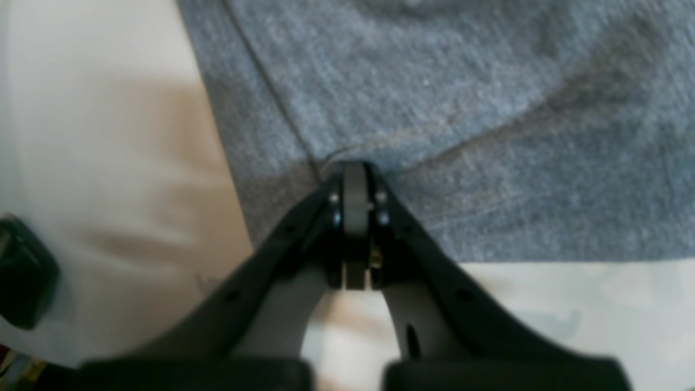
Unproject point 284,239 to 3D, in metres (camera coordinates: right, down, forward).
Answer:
(-0.019, 0.011, 0.081)

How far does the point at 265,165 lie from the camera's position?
138mm

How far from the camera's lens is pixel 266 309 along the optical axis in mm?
63

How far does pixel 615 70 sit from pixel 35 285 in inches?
13.70

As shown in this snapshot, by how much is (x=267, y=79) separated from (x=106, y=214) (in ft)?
0.459

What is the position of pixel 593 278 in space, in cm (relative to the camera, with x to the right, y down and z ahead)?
(9.7, 3.2, 11.8)

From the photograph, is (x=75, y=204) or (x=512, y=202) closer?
(x=512, y=202)

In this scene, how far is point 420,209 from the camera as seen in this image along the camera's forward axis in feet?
0.422

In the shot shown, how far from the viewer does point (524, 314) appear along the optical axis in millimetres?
135

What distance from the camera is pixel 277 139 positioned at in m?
0.133

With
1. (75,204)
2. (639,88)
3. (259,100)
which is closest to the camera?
(639,88)

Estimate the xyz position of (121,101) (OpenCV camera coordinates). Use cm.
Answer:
(-11.2, -4.7, 14.1)

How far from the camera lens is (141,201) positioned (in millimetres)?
166

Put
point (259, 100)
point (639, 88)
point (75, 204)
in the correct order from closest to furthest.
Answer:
point (639, 88)
point (259, 100)
point (75, 204)

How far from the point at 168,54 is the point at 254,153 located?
0.054 meters

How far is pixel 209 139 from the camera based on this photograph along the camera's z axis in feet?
0.454

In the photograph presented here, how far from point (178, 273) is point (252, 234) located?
6.8 cm

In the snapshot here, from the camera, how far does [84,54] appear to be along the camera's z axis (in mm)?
134

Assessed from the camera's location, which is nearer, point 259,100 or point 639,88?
point 639,88

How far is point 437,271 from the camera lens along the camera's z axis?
6.9 cm

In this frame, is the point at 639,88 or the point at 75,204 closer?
the point at 639,88

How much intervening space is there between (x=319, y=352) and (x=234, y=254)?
0.076m

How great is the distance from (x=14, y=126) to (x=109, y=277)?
107 mm
